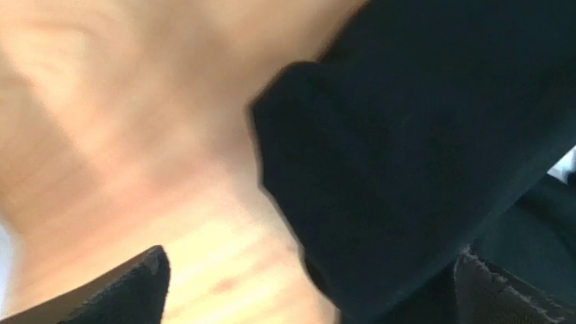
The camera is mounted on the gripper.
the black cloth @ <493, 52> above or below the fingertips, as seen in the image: Above
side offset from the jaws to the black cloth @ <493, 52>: Right 2.5 in
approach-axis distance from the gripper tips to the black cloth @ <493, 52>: 2.8 in
